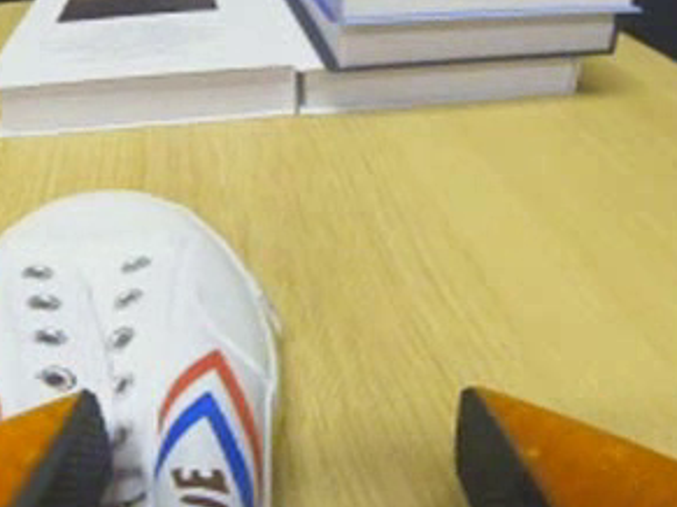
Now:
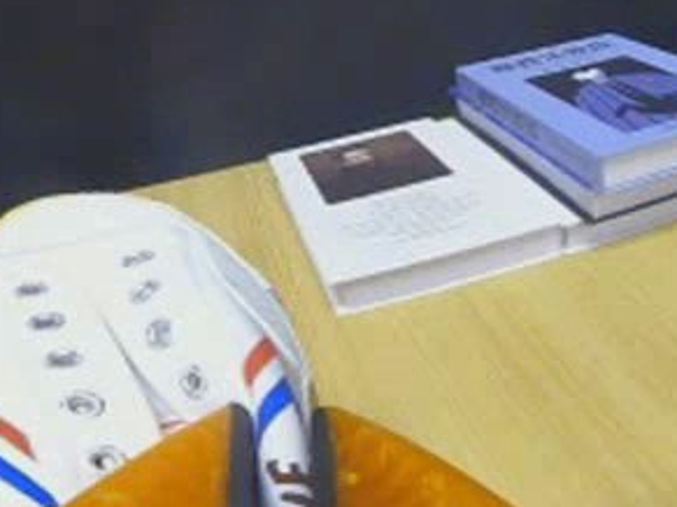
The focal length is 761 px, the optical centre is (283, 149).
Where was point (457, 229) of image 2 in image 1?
[170, 55]
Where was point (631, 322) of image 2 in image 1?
[327, 199]
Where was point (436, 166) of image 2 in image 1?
[204, 2]
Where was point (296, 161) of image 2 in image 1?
out of view
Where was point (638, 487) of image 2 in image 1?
hidden
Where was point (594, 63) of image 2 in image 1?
out of view
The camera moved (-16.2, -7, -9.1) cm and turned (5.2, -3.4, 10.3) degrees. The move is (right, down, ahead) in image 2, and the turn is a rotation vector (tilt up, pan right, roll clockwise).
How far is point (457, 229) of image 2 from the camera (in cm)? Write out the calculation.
In image 1: (170, 55)
Lens distortion: too large to triangulate
Depth ~ 51.0 cm
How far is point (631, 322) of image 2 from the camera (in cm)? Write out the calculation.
In image 1: (327, 199)
Lens distortion: too large to triangulate
Depth ~ 40.9 cm
